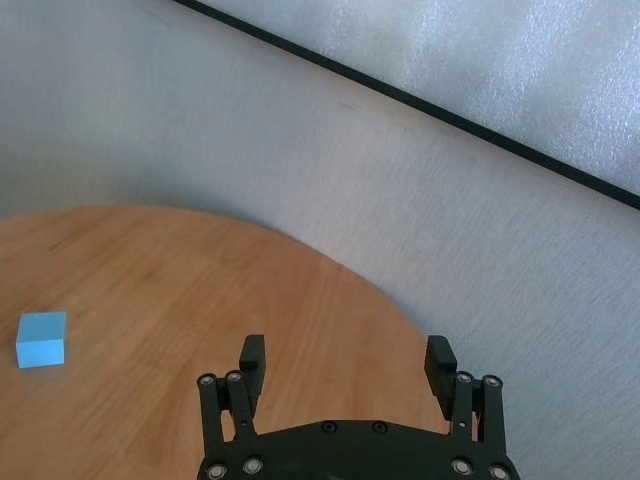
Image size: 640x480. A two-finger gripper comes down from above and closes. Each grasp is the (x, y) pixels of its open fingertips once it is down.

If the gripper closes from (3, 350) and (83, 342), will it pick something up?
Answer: Yes

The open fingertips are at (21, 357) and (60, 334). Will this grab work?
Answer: No

